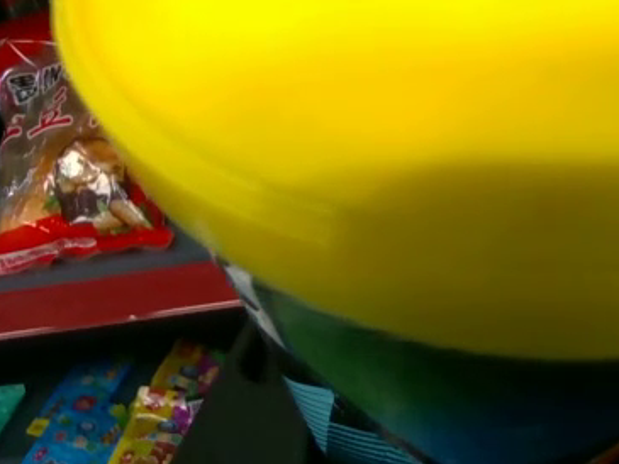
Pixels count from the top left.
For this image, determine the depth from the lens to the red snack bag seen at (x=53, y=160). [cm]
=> Maybe 51.5 centimetres.
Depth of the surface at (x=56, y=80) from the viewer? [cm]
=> The depth is 55.0 centimetres.
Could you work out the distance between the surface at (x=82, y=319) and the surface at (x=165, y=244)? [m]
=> Close to 0.095 metres.
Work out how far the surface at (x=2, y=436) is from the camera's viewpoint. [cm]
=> I'd say 96.3 centimetres.
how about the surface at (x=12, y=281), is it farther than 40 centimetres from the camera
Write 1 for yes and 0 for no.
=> 1
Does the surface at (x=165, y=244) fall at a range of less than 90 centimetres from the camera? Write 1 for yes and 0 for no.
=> 1
